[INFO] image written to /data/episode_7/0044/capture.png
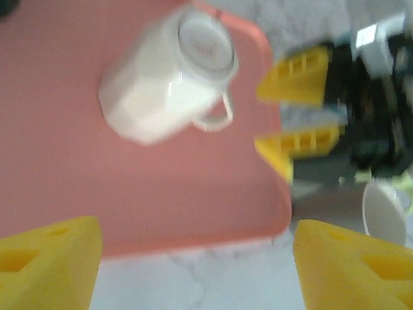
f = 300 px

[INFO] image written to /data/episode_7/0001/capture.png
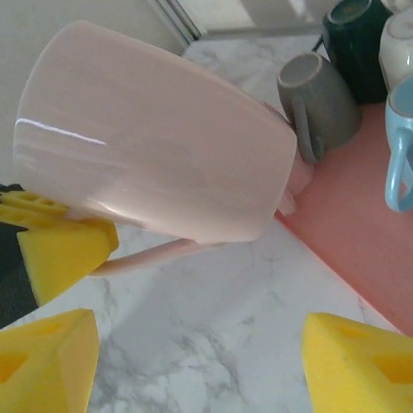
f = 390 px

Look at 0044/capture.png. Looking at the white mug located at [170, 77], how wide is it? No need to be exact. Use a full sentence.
The real width of the white mug located at [170, 77] is roughly 8 centimeters.

